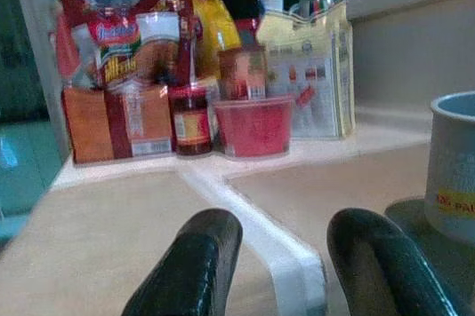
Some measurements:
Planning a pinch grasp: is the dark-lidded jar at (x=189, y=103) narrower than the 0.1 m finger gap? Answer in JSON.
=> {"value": true}
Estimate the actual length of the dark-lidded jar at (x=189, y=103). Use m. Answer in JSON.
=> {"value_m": 0.107}
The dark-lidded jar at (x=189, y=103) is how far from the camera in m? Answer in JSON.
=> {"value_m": 0.573}
